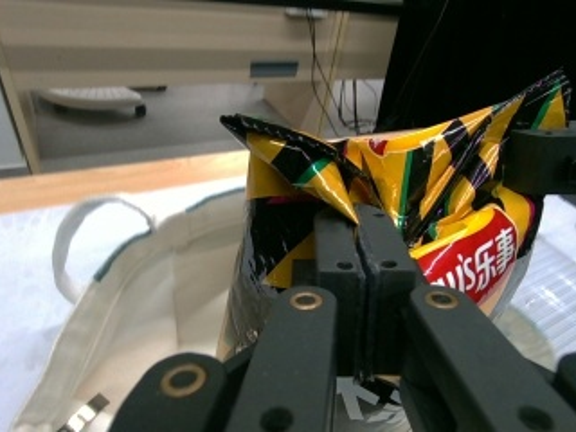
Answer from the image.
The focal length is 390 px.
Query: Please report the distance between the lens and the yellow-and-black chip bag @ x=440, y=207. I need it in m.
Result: 0.14 m
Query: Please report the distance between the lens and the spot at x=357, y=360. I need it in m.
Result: 0.08 m
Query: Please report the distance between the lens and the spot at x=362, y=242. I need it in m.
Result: 0.09 m
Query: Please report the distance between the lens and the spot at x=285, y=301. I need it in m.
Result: 0.07 m
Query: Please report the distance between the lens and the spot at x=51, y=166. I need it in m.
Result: 1.48 m
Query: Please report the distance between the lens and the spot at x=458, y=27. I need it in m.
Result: 1.35 m
